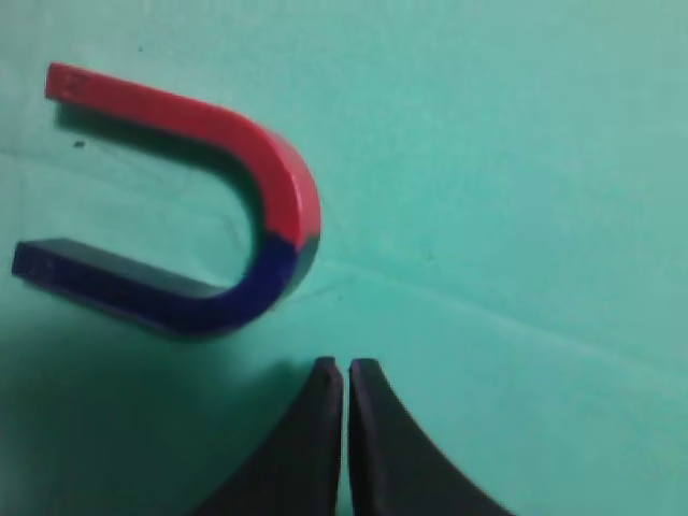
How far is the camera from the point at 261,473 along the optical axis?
0.244 ft

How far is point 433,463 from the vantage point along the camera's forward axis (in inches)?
3.05

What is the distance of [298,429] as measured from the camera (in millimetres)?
86

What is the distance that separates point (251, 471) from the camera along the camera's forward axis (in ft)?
0.234

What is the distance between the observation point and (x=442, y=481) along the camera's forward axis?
7.2 cm

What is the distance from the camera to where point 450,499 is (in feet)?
0.220
